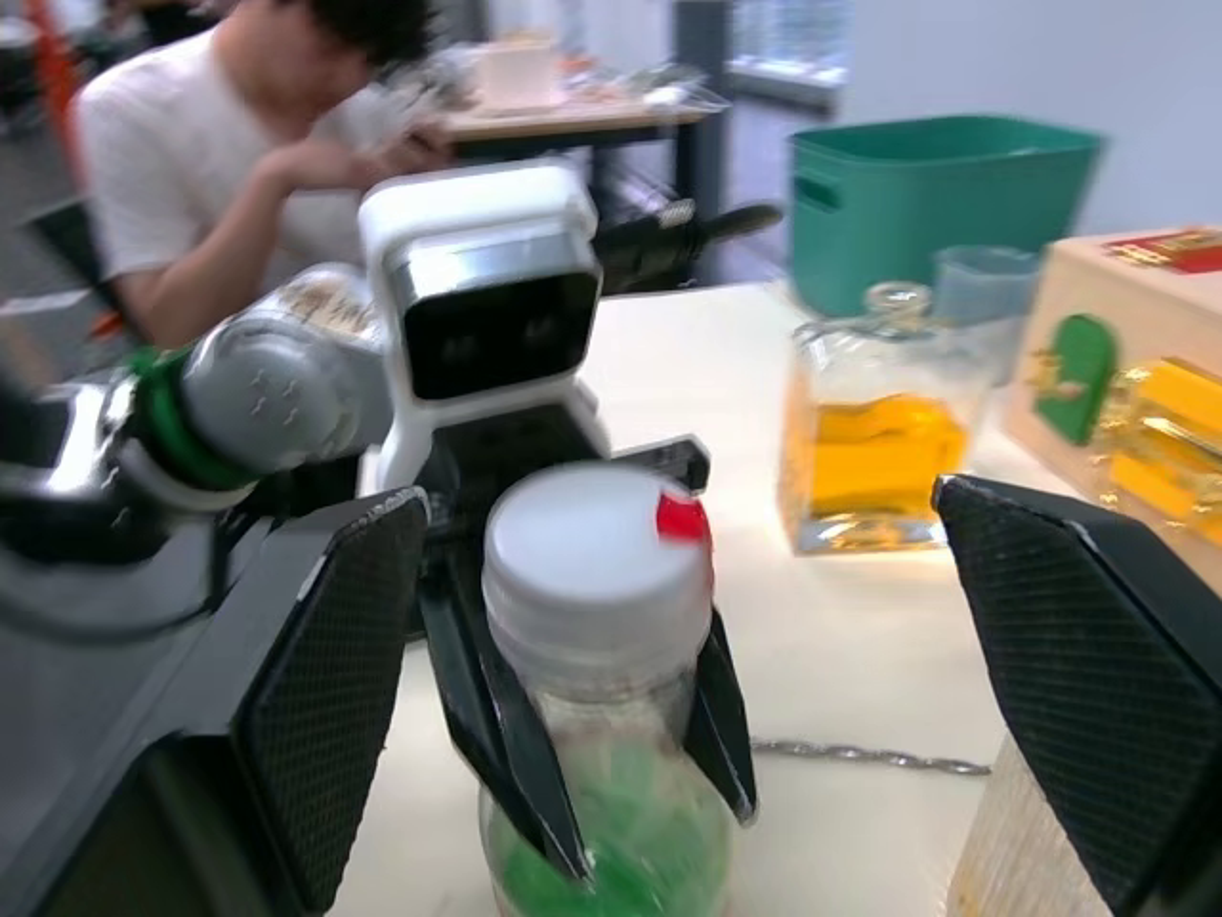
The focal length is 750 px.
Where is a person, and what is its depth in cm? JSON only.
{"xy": [251, 134], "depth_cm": 89.4}
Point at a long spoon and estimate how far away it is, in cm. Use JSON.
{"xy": [900, 761], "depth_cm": 29.1}
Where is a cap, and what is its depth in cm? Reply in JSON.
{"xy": [596, 554], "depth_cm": 12.1}
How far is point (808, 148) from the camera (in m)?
0.62
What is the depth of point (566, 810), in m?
0.12
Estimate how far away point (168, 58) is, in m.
0.87
